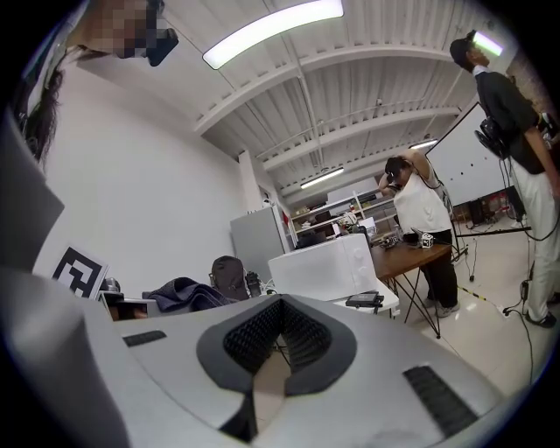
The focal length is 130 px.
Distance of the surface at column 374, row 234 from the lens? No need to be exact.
About 2.4 meters.
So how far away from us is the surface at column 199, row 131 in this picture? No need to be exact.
About 1.4 meters.
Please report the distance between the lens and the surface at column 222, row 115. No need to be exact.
About 1.3 meters.
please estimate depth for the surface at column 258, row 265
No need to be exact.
About 1.3 meters.
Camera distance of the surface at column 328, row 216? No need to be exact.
About 4.5 meters.
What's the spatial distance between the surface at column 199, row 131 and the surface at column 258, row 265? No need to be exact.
About 1.8 meters.
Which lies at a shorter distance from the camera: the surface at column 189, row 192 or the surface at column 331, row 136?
The surface at column 189, row 192.
